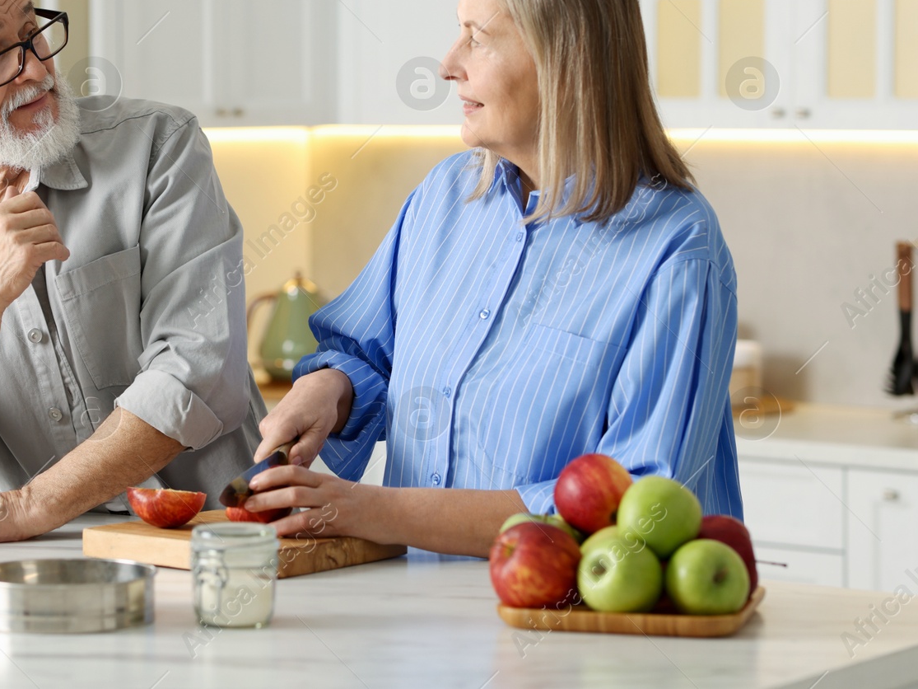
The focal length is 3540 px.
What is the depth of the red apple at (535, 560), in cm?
311.6
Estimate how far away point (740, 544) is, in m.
3.13
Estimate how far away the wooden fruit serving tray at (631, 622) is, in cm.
309.5
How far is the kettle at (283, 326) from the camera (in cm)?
685.1
